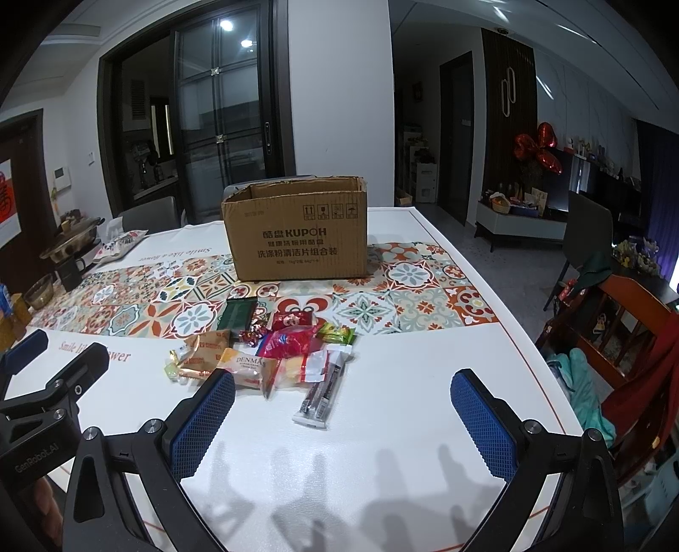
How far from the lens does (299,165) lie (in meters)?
1.41

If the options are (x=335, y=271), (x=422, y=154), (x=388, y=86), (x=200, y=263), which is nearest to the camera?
(x=335, y=271)

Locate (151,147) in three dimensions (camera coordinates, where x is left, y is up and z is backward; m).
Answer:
(2.426, 1.836, -2.260)

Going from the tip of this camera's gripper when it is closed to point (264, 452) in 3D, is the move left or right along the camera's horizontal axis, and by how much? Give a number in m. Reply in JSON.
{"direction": "left", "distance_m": 0.075}

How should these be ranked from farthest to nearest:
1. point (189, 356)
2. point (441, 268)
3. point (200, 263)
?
1. point (200, 263)
2. point (441, 268)
3. point (189, 356)

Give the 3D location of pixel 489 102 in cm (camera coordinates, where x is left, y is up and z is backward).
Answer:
(-135.7, 177.0, -166.9)

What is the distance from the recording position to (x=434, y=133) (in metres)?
3.02

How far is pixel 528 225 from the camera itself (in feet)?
6.52

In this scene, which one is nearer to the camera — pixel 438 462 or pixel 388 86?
pixel 438 462

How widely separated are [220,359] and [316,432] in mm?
137

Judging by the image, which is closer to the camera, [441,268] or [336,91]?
[441,268]

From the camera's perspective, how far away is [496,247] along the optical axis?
2.25 meters

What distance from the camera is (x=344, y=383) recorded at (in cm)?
27.4

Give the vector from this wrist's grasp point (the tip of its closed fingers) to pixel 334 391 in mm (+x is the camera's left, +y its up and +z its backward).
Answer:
(11, -69, -135)

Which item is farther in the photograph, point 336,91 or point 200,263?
point 336,91

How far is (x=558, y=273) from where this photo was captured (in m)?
1.81

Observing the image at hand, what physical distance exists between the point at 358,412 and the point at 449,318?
19.3 centimetres

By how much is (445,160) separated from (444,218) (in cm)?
89.8

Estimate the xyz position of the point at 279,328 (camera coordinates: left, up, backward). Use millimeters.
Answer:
(84, -48, -339)

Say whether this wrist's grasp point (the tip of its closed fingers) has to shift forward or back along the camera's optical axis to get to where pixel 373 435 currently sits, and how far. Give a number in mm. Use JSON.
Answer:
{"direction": "forward", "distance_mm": 90}

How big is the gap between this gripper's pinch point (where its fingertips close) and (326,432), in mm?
137

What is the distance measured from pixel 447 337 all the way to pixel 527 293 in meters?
1.77

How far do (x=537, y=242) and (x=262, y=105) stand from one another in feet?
8.85

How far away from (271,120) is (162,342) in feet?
4.92

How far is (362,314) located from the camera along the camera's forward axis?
0.37m

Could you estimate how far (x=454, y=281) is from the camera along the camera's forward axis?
0.43 metres

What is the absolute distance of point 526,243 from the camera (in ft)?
7.37
